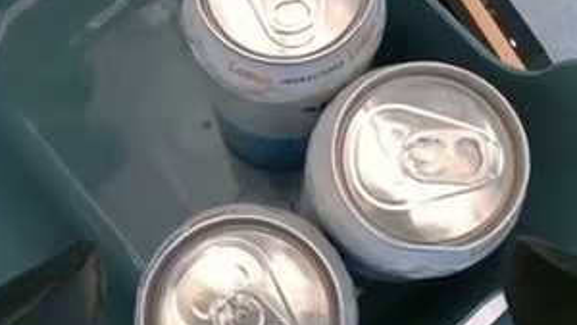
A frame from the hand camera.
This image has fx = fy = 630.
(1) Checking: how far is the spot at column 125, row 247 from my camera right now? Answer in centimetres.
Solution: 29.7 centimetres
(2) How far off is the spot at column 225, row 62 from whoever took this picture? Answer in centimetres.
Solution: 19.6 centimetres
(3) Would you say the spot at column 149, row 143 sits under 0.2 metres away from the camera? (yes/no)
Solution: no
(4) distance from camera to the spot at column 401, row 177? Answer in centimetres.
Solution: 18.0 centimetres
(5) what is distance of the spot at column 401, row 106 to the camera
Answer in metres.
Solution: 0.185 metres
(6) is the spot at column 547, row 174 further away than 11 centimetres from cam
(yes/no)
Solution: yes
